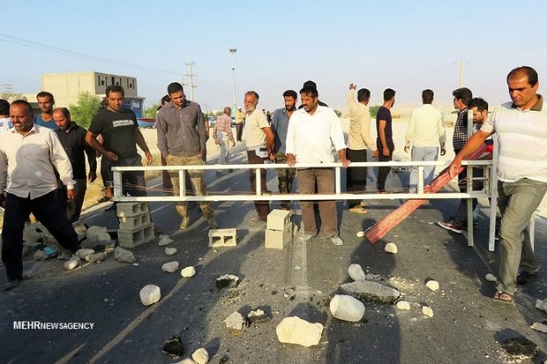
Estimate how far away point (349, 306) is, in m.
3.442
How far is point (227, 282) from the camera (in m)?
4.199
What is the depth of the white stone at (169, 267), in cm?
467.2
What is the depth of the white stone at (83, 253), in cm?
512.9
